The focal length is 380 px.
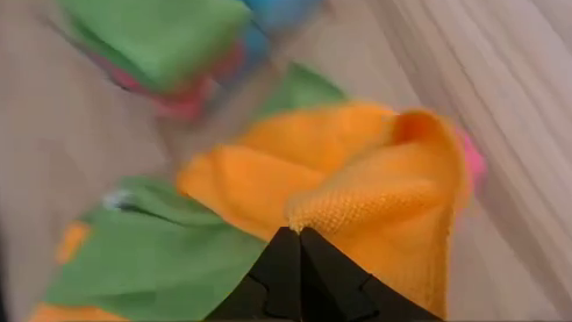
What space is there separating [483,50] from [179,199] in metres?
0.322

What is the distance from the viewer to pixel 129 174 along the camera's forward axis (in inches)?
14.65

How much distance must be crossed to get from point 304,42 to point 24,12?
34.6 centimetres

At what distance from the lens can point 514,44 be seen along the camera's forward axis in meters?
0.376

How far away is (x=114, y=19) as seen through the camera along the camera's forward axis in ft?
1.013

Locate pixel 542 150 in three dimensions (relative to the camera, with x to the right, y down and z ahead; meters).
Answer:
(0.226, -0.009, 0.344)

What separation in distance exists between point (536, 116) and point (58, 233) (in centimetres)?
46.9

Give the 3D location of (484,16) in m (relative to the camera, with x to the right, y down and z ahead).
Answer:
(0.195, -0.142, 0.388)

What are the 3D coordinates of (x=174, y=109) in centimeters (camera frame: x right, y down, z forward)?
(-10.1, -4.6, 33.8)

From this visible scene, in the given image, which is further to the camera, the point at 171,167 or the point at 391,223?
the point at 171,167

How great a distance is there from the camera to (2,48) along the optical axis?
435 millimetres

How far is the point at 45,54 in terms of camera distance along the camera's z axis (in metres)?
0.426

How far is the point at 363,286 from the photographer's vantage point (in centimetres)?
7.0

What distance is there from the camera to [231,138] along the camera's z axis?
373 millimetres

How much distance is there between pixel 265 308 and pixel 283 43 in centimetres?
36.9

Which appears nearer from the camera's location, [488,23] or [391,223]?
[391,223]

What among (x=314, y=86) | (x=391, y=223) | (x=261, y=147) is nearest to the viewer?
(x=391, y=223)

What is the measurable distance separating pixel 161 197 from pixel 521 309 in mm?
319

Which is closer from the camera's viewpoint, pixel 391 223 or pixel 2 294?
pixel 391 223

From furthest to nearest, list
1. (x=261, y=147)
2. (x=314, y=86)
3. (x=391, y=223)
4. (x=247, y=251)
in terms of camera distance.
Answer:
(x=314, y=86)
(x=261, y=147)
(x=247, y=251)
(x=391, y=223)

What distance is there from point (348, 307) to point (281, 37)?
0.369 m

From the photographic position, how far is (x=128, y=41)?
0.302 m

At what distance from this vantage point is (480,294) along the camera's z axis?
0.314 metres
